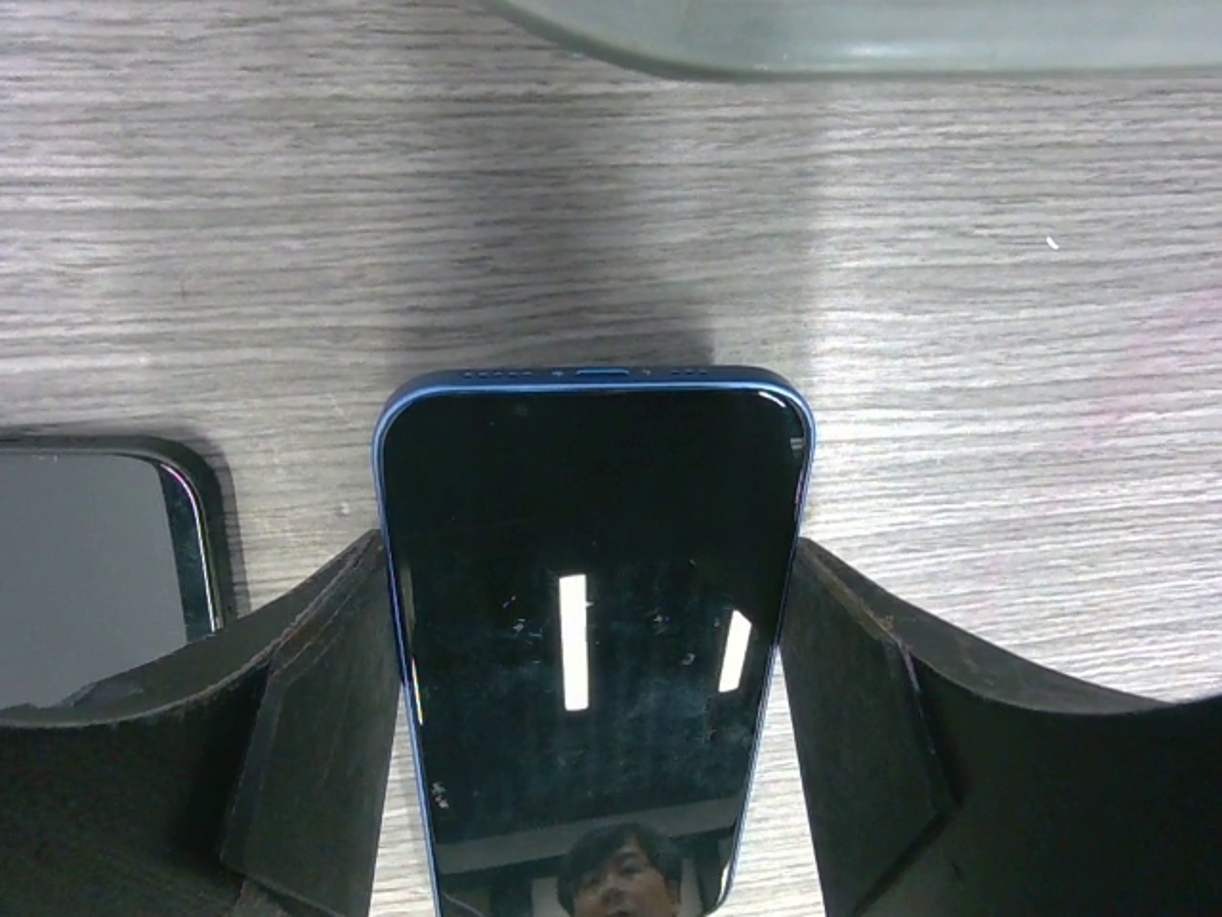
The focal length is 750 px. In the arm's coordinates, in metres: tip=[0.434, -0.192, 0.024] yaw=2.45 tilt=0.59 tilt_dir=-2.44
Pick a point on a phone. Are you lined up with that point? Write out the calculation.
Phone: at (592, 524)
Spot straight below the gripper: (596, 554)
Error right in the picture ≈ -0.003 m
Error up in the picture ≈ 0.014 m
Picture right, in the arm's axes = (cos(yaw), sin(yaw)) = (cos(2.45), sin(2.45)) = (-0.770, 0.638)
Picture up, in the arm's axes = (-sin(yaw), cos(yaw)) = (-0.638, -0.770)
Move = error right × picture right + error up × picture up = -0.003 × (-0.770, 0.638) + 0.014 × (-0.638, -0.770) = (-0.007, -0.013) m
Goal = tip + move = (0.434, -0.192) + (-0.007, -0.013) = (0.427, -0.205) m
Distance to move = √((-0.007)² + (-0.013)²) = 0.015 m
Lined up (within 0.02 m)? 0.015 < 0.02, so yes
